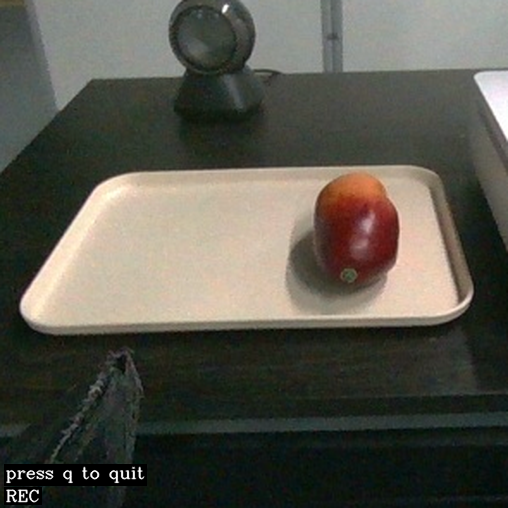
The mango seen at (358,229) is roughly 2.2 inches across.
